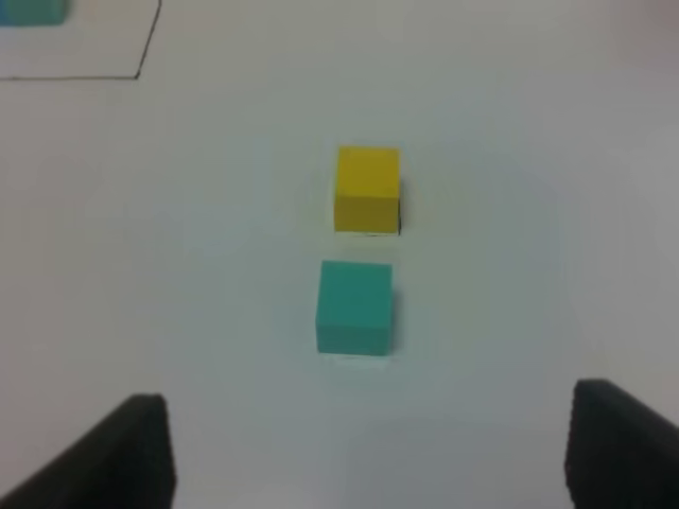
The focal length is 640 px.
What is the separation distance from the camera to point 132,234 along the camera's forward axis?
423 millimetres

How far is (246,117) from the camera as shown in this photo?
0.486m

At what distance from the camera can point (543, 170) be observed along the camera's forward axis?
460 mm

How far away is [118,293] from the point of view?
397mm

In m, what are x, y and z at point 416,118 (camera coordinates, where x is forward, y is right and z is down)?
(0.488, 0.056, -0.104)

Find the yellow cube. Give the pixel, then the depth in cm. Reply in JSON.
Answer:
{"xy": [366, 189], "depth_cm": 39.9}

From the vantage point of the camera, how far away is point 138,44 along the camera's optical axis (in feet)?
1.740

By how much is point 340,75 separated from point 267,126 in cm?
7.9

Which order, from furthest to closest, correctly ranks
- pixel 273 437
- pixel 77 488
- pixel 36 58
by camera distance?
pixel 36 58 > pixel 273 437 > pixel 77 488

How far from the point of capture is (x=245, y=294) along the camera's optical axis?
0.398m

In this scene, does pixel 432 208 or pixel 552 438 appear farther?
pixel 432 208

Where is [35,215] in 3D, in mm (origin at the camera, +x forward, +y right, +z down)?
(430, -202, -26)

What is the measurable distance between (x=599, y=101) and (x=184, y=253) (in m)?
0.333

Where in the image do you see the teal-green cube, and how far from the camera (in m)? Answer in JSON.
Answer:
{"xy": [354, 308], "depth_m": 0.353}

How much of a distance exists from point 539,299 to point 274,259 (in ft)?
0.548

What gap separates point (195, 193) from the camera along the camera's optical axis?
443mm

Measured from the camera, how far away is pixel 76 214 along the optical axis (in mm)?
431

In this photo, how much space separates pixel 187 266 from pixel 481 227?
0.193 metres
